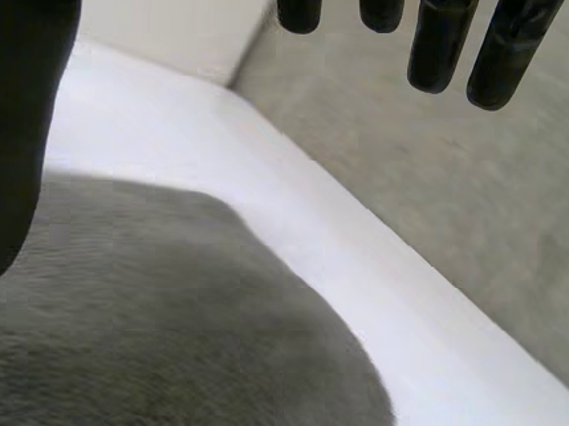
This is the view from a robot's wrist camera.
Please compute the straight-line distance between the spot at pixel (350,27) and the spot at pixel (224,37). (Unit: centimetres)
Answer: Between the spot at pixel (350,27) and the spot at pixel (224,37), the distance is 21.0 cm.
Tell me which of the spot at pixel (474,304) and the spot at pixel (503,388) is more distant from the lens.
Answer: Between the spot at pixel (503,388) and the spot at pixel (474,304), the one that lies farther from the camera is the spot at pixel (474,304).
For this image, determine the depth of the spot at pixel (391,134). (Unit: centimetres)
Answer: From the viewpoint of this photo, the spot at pixel (391,134) is 74.7 cm away.
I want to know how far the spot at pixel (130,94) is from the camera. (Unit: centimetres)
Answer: The range from the camera to the spot at pixel (130,94) is 63.2 cm.
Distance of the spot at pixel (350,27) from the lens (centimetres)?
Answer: Relative to the camera, the spot at pixel (350,27) sits at a depth of 80.3 cm.
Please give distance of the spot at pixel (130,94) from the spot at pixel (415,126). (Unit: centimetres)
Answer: Between the spot at pixel (130,94) and the spot at pixel (415,126), the distance is 37.9 cm.
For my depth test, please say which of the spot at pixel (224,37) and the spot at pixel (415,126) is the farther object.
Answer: Checking the spot at pixel (224,37) against the spot at pixel (415,126), the farther from the camera turns out to be the spot at pixel (224,37).
